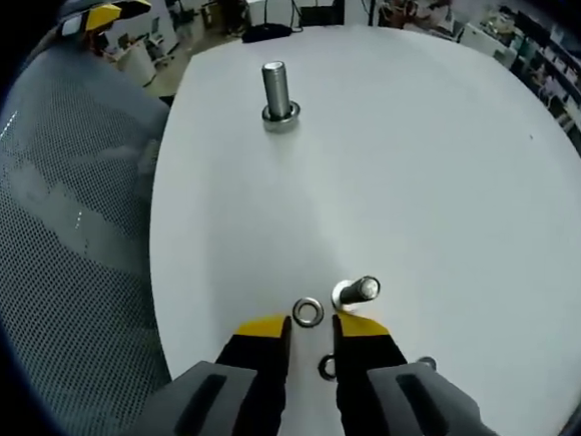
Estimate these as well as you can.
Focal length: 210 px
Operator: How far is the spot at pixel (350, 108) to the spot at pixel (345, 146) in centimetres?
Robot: 6.3 cm.
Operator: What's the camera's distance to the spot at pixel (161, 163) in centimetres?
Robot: 20.5 cm.
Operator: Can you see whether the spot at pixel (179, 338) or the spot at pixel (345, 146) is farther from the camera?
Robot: The spot at pixel (345, 146).
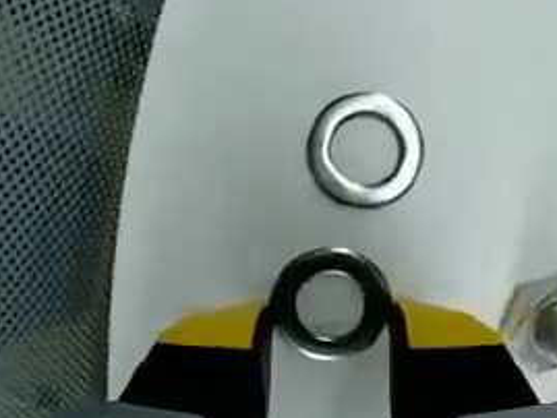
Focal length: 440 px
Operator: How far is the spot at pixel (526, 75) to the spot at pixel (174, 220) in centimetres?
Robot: 13.3 cm.
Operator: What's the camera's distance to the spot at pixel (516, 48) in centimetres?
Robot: 13.1 cm.
